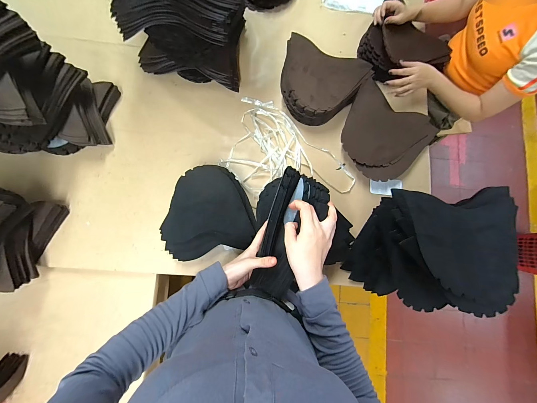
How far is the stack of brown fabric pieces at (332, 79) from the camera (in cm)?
72.0
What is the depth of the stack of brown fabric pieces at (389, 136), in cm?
72.8
